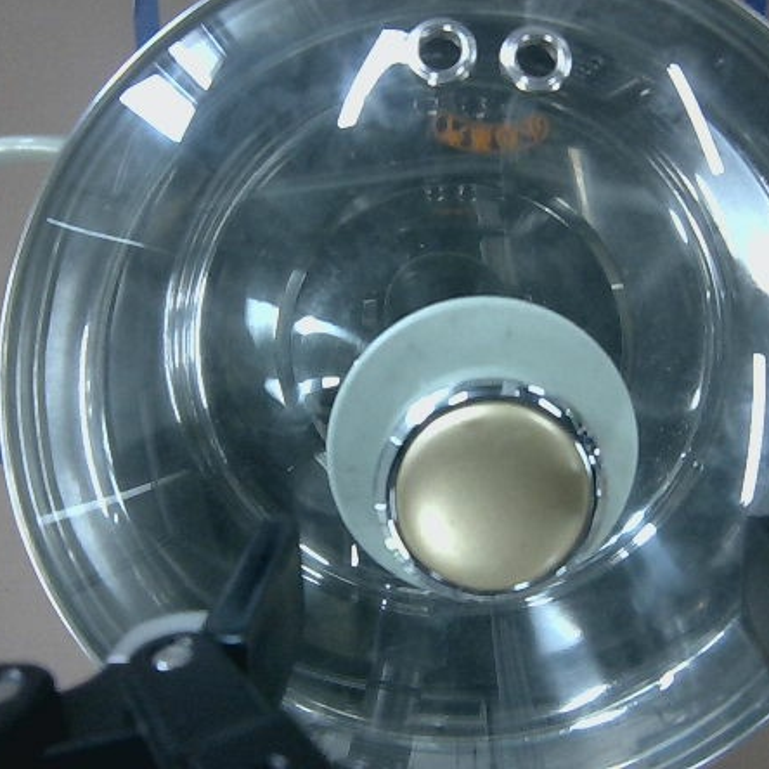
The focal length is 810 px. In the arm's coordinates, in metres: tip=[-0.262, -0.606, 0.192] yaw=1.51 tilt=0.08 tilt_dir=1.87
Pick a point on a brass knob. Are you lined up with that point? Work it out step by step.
Brass knob: pixel (494, 501)
Spot straight below the gripper: (521, 547)
Error right in the image ≈ -0.006 m
Error up in the image ≈ 0.011 m
Image right, in the arm's axes = (cos(yaw), sin(yaw)) = (cos(1.51), sin(1.51)) = (0.061, 0.998)
Image up, in the arm's axes = (-sin(yaw), cos(yaw)) = (-0.998, 0.061)
Move = error right × image right + error up × image up = -0.006 × (0.061, 0.998) + 0.011 × (-0.998, 0.061) = (-0.011, -0.005) m
Goal = tip + move = (-0.262, -0.606) + (-0.011, -0.005) = (-0.273, -0.611) m
Distance to move = √((-0.011)² + (-0.005)²) = 0.012 m
Lined up (within 0.02 m)? 0.012 < 0.02, so yes
